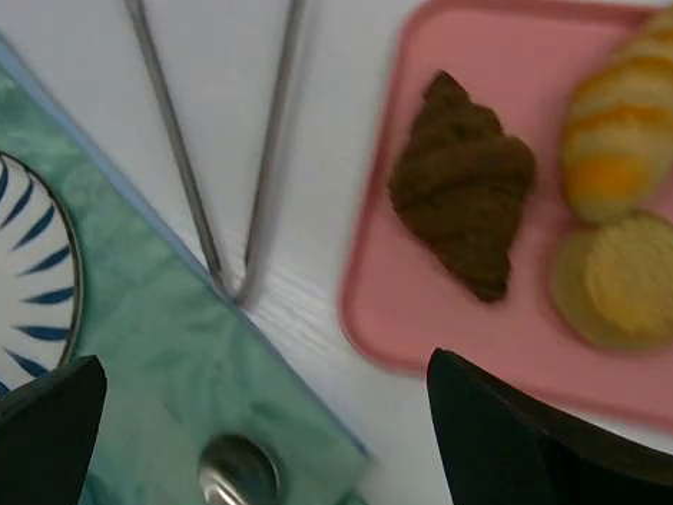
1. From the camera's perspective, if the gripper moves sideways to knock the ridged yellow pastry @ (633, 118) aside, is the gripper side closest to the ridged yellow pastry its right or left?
right
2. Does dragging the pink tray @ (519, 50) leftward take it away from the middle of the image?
no
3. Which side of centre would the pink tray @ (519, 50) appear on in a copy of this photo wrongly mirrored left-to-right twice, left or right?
right
